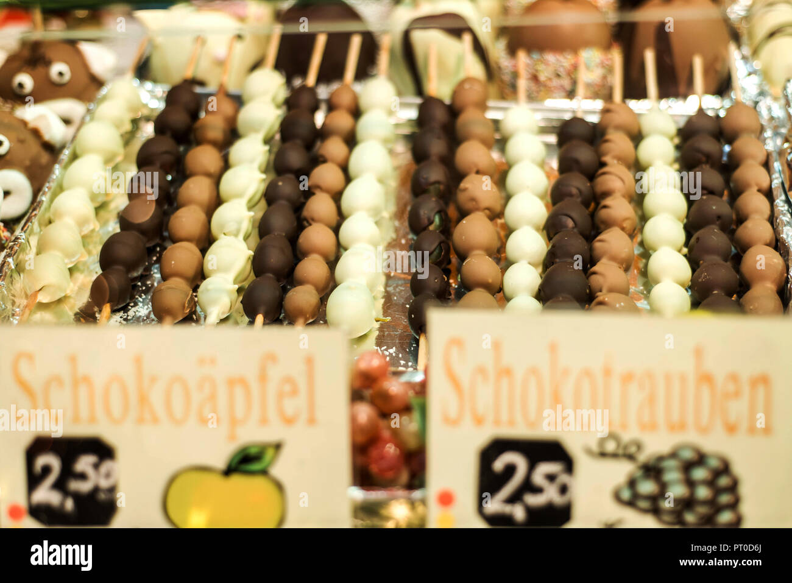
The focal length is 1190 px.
[request] How wide is the dark chocolate ball seen at (273, 257), for grasping purposes?
[reply] 2.1 centimeters
[request] Checking: how far is the dark chocolate ball seen at (273, 257) from my camera right now?
A: 61.8 centimeters B: 215.3 centimeters C: 115.3 centimeters D: 33.1 centimeters
[reply] A
[request] the white chocolate ball seen at (351, 309), width
[reply] 2.4 centimeters
[request] Identify the one closer to the camera: the white chocolate ball seen at (351, 309) or the wooden skewer stick seen at (580, 84).
A: the wooden skewer stick B: the white chocolate ball
[reply] B
